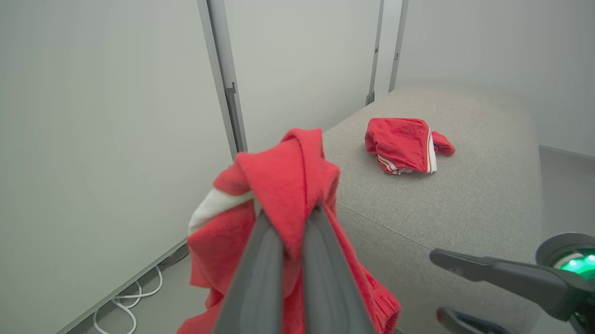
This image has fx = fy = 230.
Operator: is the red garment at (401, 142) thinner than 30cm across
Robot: yes
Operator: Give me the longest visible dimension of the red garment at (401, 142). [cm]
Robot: 19.1cm
